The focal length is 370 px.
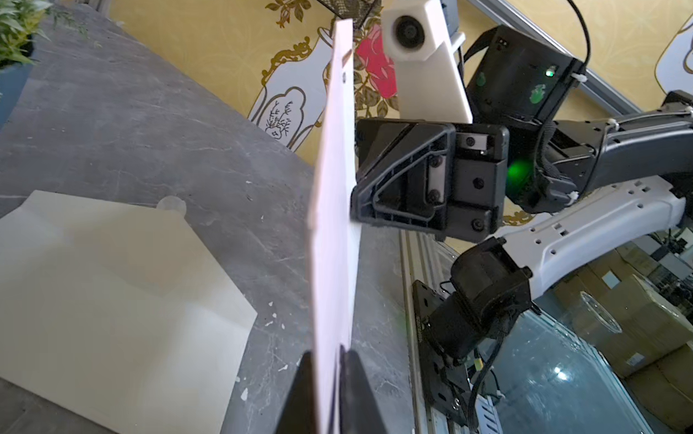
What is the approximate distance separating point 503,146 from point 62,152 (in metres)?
0.409

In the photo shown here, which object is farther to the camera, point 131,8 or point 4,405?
point 131,8

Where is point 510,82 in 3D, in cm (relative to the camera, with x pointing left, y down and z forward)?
(-11.7, -9.1, 26.0)

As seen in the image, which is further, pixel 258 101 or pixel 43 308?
pixel 258 101

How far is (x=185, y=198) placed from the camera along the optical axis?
428 millimetres

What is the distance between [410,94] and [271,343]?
0.846 ft

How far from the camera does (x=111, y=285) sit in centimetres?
30.2

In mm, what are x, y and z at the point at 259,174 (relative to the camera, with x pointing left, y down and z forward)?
(138, -65, 568)

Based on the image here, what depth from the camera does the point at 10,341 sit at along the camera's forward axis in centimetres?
23.6

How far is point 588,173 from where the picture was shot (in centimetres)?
32.5

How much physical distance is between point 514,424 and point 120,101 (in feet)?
2.154

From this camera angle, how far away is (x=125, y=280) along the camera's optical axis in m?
0.312

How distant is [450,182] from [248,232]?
11.93 inches

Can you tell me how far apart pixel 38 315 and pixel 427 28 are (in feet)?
1.015

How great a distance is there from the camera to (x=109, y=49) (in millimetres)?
544

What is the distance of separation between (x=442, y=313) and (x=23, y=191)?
47.8 centimetres

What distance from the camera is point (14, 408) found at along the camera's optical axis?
220mm

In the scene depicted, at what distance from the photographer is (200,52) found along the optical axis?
2.290 feet

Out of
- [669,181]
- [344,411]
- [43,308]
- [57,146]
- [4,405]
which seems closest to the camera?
[344,411]

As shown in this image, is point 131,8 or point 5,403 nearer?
point 5,403

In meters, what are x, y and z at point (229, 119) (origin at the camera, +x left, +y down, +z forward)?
(0.208, -0.164, 0.630)

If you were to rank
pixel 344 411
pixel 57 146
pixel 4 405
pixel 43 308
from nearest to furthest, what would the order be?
pixel 344 411 < pixel 4 405 < pixel 43 308 < pixel 57 146

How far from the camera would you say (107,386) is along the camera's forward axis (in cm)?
25.7
